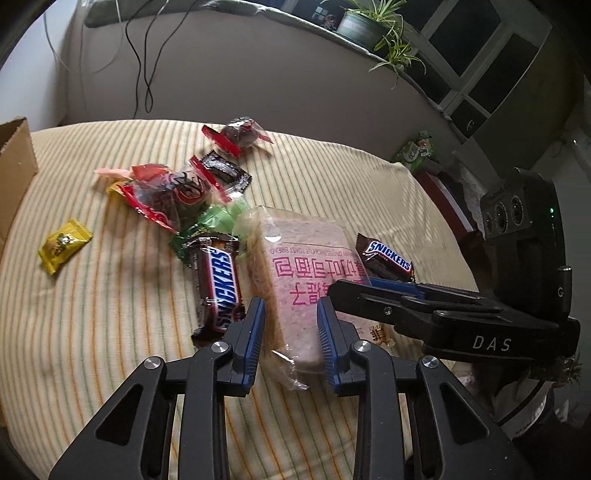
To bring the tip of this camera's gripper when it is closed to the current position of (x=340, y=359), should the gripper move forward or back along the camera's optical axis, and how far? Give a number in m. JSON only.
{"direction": "back", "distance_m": 0.057}

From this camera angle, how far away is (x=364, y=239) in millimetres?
223

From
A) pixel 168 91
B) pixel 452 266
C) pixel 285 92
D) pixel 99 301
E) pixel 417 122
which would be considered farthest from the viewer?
pixel 417 122

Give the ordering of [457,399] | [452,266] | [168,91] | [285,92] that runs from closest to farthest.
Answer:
[457,399] → [452,266] → [168,91] → [285,92]

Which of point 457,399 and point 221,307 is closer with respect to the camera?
point 457,399

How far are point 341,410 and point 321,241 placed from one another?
124 millimetres

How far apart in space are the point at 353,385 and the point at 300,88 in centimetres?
64.3

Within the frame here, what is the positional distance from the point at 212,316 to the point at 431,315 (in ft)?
0.37

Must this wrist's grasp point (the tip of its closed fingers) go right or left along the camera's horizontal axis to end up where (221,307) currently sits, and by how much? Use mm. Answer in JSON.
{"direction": "left", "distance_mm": 40}

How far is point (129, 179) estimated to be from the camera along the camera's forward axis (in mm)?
141

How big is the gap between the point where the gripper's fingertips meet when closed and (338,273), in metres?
0.04

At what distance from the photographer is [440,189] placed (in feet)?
2.39

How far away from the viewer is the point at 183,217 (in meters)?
0.15

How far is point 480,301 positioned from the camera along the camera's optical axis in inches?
3.74

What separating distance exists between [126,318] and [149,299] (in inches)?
0.82

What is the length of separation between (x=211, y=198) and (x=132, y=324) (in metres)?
0.11

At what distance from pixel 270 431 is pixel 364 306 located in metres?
0.10

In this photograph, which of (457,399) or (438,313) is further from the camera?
(438,313)

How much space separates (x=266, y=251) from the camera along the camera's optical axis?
134 millimetres

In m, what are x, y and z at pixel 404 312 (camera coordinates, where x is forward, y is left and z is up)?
(0.098, -0.056, -0.033)

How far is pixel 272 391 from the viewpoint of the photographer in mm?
120

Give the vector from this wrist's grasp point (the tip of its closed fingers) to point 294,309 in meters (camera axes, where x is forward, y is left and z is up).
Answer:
(-0.011, -0.002, 0.000)

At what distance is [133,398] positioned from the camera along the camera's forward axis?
0.05 m

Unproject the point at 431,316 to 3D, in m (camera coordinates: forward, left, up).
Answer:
(0.083, -0.062, -0.032)

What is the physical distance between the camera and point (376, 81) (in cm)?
52.2

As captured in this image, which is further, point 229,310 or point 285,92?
point 285,92

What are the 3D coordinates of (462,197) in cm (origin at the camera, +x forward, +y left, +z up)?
(93.4, -90.4, 25.3)
